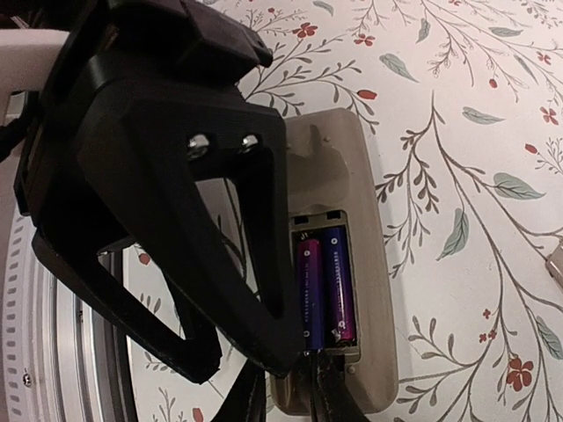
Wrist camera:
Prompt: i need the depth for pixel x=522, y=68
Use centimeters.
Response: The depth is 14.3 cm.

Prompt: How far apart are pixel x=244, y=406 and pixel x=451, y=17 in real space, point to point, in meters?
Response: About 0.265 m apart.

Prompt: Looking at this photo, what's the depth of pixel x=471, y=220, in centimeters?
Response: 12.0 cm.

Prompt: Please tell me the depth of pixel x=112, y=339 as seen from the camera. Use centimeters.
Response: Pixel x=112, y=339 sits about 14.6 cm away.

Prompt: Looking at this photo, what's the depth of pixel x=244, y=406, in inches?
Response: Roughly 2.4 in from the viewpoint.

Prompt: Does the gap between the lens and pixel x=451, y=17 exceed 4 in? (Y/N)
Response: Y

